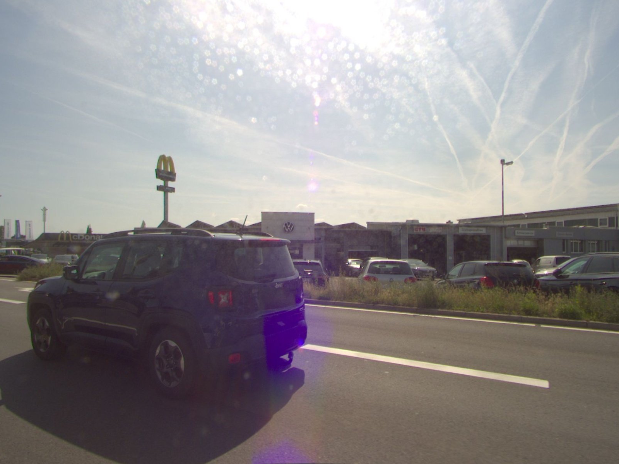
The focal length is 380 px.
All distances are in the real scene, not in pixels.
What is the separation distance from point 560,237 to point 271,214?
29348 millimetres

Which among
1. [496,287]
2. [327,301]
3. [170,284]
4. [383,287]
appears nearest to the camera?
[170,284]

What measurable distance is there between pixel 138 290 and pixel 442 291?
22.1 ft

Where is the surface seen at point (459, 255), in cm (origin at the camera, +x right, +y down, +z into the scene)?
(1601, 239, 4079)

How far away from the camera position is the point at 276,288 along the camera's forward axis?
370 centimetres

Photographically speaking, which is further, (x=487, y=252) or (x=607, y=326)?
(x=487, y=252)

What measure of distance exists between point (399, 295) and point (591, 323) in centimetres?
368

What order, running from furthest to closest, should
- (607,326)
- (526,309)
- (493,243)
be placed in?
(493,243), (526,309), (607,326)

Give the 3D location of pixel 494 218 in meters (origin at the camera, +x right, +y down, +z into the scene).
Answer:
(28.92, -1.98, 60.07)

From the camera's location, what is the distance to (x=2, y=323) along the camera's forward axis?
24.1 ft

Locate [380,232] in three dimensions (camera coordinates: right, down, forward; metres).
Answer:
(6.75, 0.09, 36.57)

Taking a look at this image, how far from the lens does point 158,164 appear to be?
1912 inches

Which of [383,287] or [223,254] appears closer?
[223,254]

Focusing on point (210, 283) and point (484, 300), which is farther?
point (484, 300)

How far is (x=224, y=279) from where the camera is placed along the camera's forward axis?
349 cm

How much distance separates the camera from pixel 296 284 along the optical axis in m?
4.00

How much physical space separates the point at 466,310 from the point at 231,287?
6120 mm

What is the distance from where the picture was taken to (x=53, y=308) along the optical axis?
4.97 meters

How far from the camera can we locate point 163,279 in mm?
3840

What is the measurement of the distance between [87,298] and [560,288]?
846 centimetres

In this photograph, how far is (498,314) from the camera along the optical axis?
7599mm

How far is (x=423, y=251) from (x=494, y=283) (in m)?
37.3

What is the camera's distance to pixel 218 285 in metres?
3.49
